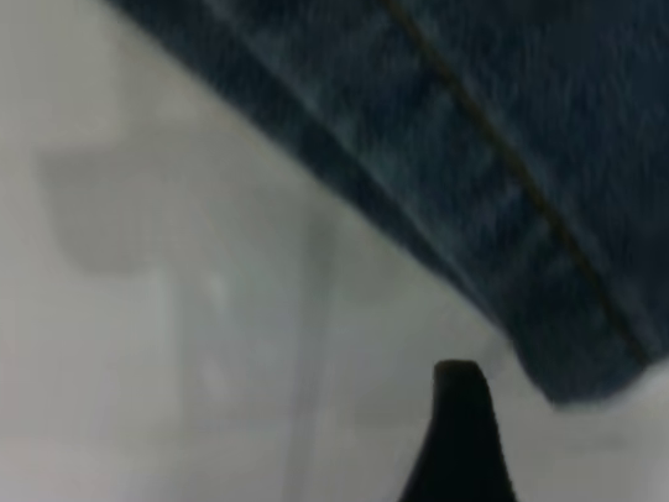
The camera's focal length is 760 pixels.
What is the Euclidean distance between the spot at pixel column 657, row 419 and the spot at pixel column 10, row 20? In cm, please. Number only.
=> 14.5
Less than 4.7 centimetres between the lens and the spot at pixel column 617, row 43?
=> No.
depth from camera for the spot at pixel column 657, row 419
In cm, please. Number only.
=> 16.4
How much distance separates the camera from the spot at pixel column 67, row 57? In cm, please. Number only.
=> 9.7
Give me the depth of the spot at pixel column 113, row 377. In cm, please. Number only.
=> 14.1
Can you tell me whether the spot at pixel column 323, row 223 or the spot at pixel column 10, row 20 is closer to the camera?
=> spot at pixel column 10, row 20
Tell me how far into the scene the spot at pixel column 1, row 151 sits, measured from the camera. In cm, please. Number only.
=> 10.6
